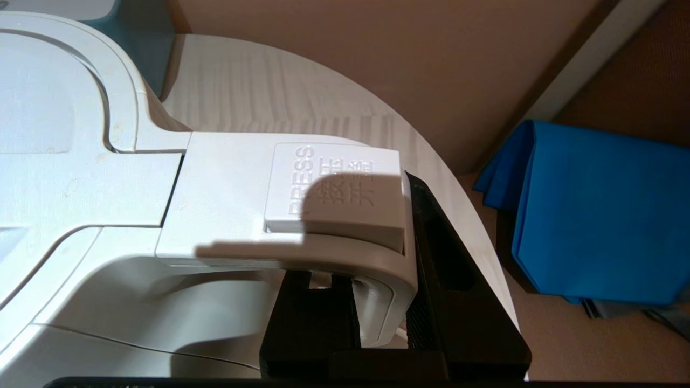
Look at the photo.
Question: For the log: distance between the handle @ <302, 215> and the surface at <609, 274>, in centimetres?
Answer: Approximately 58.0 cm.

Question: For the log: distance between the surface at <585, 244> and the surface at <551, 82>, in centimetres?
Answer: Approximately 23.8 cm.

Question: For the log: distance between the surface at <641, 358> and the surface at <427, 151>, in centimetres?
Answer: Approximately 48.7 cm.

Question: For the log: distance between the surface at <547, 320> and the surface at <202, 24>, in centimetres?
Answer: Approximately 61.1 cm.

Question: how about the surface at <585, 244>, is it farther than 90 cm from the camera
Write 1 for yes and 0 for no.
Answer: 0

